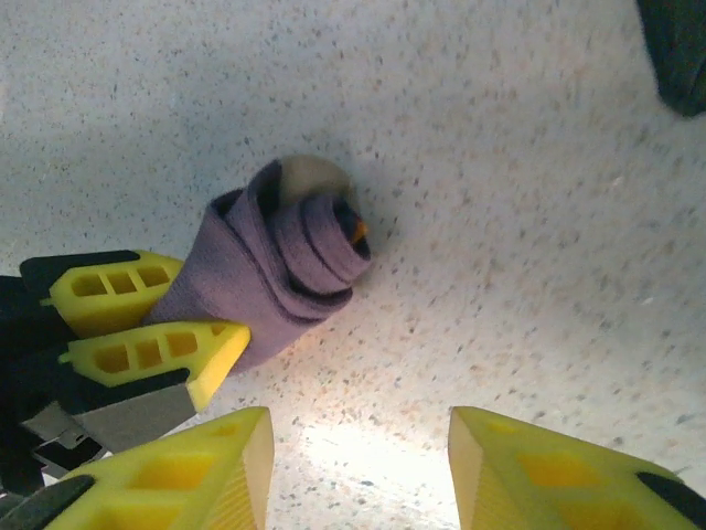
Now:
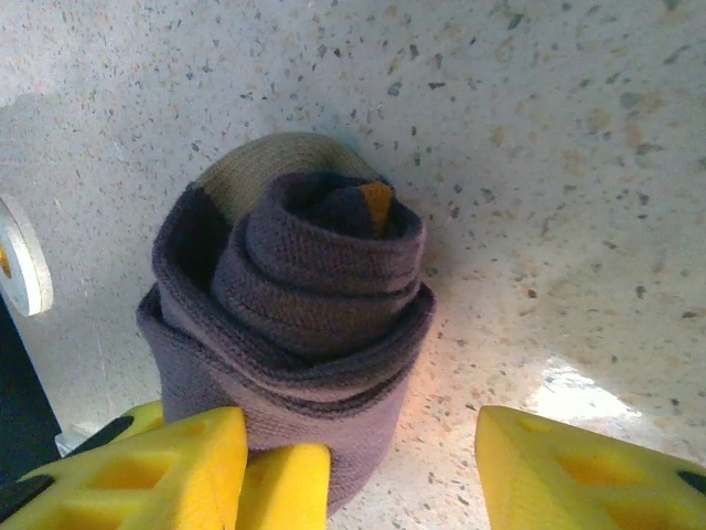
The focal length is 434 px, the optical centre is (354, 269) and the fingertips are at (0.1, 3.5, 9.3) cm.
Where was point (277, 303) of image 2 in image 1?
[304, 255]
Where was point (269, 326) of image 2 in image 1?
[293, 263]
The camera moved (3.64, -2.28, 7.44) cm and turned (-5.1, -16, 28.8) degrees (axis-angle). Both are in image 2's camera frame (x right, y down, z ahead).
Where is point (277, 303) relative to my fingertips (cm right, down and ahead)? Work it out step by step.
Same point in image 1: (304, 255)
Lens distortion: small
Corrected for the turn = (304, 255) rotated by (5.1, 16, -28.8) degrees = (411, 213)
Disparity in x = 411 - 277 = 134 px
Pixels from centre = 411 - 354 = 57 px
Depth = (focal length * move right - pixels from centre * move ahead) / disparity = (434 * 3.64 - 57 * 7.44) / 134 = (1579.76 - 424.08) / 134 = 1155.68 / 134 = 8.6 cm
Right of the camera = (x - centre x) * depth / focal length = (277 - 354) * 8.6 / 434 = -1.5 cm
Down from the camera = (y - centre y) * depth / focal length = (303 - 269) * 8.6 / 434 = 0.7 cm
Offset = (right, down, depth) - fingertips = (-1.5, 0.7, 8.6) - (0.1, 3.5, 9.3) = (-1.6, -2.8, -0.7) cm
Would the fingertips close on that exact spot? no
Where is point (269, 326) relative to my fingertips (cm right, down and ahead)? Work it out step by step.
Same point in image 1: (293, 263)
Lens distortion: small
Corrected for the turn = (293, 263) rotated by (5.1, 16, -28.8) degrees = (405, 226)
Disparity in x = 405 - 269 = 136 px
Pixels from centre = 405 - 354 = 51 px
Depth = (focal length * move right - pixels from centre * move ahead) / disparity = (434 * 3.64 - 51 * 7.44) / 136 = (1579.76 - 379.44) / 136 = 1200.32 / 136 = 8.8 cm
Right of the camera = (x - centre x) * depth / focal length = (269 - 354) * 8.8 / 434 = -1.7 cm
Down from the camera = (y - centre y) * depth / focal length = (326 - 269) * 8.8 / 434 = 1.2 cm
Offset = (right, down, depth) - fingertips = (-1.7, 1.2, 8.8) - (0.1, 3.5, 9.3) = (-1.8, -2.3, -0.5) cm
Would the fingertips close on that exact spot? no
